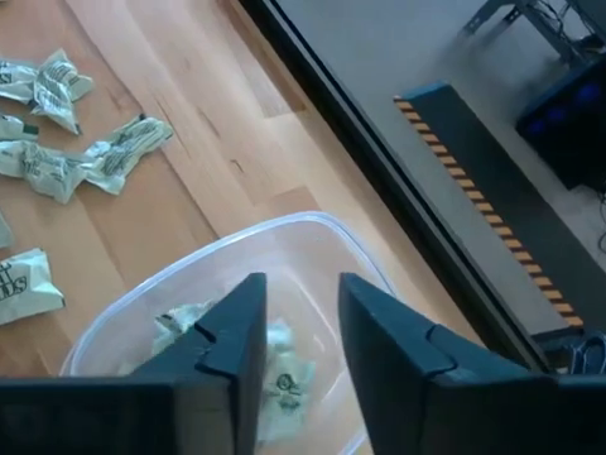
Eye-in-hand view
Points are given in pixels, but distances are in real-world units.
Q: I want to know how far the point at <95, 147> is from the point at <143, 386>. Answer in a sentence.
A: Taking depth into account, the point at <95, 147> and the point at <143, 386> are 21.1cm apart.
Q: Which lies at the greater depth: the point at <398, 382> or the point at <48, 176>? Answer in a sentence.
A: Depth comparison of the point at <398, 382> and the point at <48, 176>: the farther is the point at <48, 176>.
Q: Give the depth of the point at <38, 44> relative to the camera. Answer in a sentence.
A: In this image, the depth of the point at <38, 44> is roughly 22.6cm.
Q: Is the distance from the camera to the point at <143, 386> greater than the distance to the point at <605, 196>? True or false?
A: False.
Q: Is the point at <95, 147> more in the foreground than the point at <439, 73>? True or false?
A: True.
